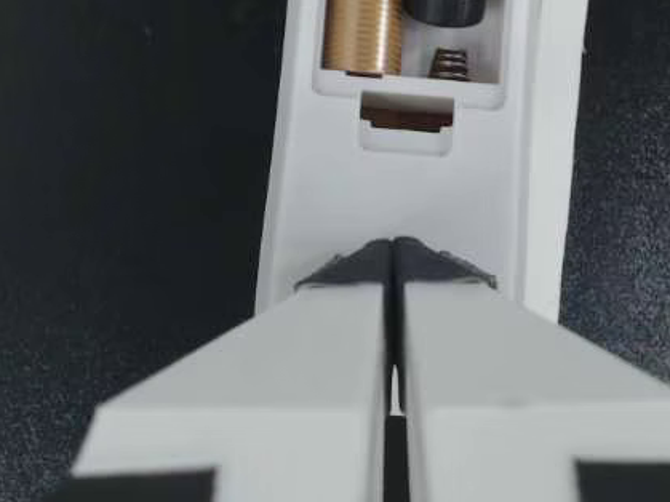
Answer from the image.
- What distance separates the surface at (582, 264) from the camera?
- 19.7 centimetres
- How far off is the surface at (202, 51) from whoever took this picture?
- 19.9 centimetres
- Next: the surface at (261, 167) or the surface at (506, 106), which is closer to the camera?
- the surface at (506, 106)
